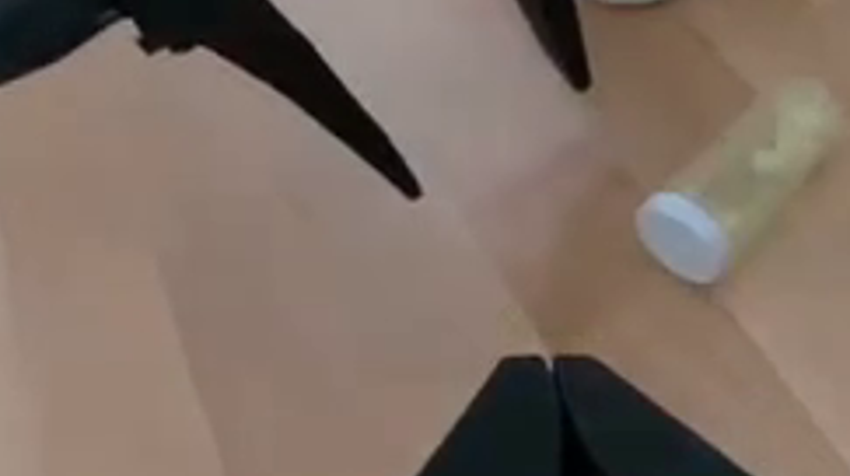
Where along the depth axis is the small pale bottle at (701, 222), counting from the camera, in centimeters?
approx. 29.4 cm
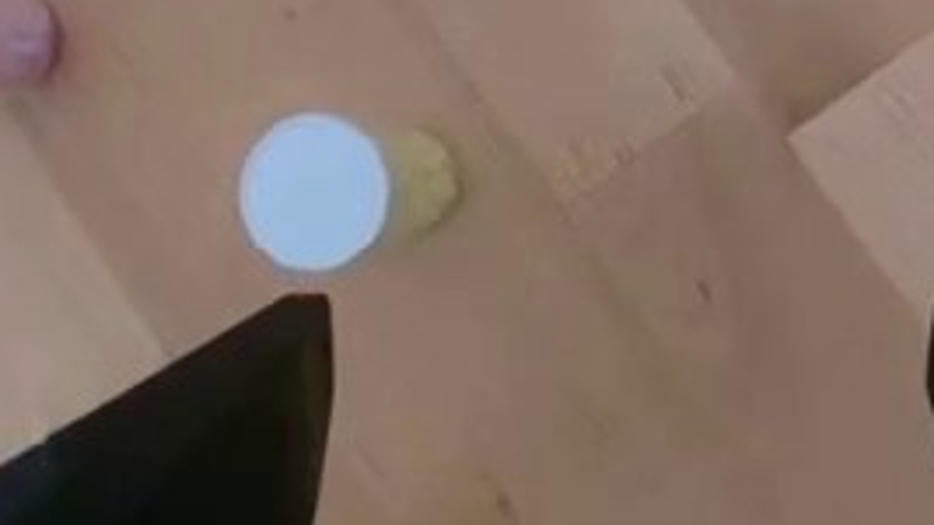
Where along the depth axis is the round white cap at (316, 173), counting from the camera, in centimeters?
approx. 19.0 cm
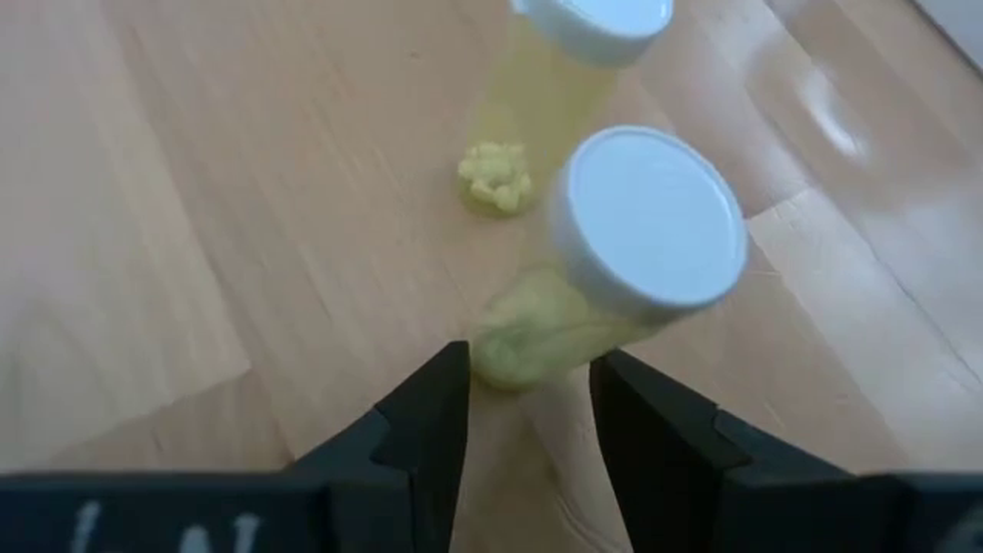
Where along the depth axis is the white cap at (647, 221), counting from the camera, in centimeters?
approx. 6.0 cm
